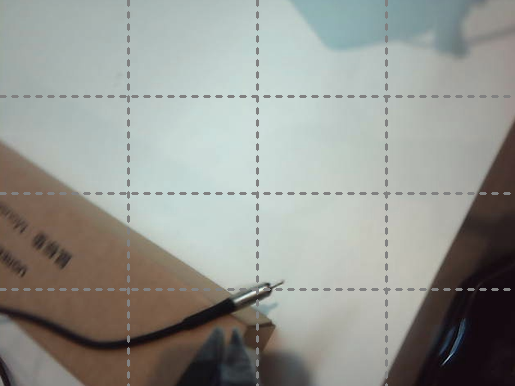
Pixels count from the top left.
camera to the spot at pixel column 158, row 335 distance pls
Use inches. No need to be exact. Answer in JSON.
{"estimate_in": 7}
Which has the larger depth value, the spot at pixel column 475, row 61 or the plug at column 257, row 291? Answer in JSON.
{"estimate": "spot at pixel column 475, row 61"}
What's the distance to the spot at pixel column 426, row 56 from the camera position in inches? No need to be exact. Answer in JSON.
{"estimate_in": 11}
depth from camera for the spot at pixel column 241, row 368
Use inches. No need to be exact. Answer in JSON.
{"estimate_in": 3}
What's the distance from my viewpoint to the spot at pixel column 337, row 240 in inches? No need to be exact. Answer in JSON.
{"estimate_in": 10}
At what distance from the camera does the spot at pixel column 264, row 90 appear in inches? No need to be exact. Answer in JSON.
{"estimate_in": 12}
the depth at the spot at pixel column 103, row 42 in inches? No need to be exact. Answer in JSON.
{"estimate_in": 14}
